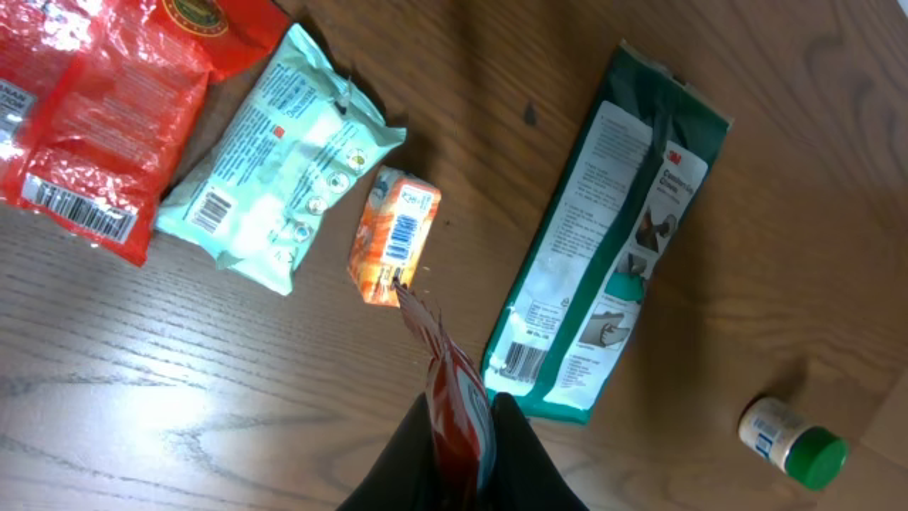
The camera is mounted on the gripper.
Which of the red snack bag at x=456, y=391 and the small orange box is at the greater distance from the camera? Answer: the small orange box
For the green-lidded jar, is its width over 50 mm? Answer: yes
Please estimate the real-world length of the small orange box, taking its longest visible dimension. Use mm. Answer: 75 mm
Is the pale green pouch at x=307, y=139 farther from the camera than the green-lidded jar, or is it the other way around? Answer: the green-lidded jar
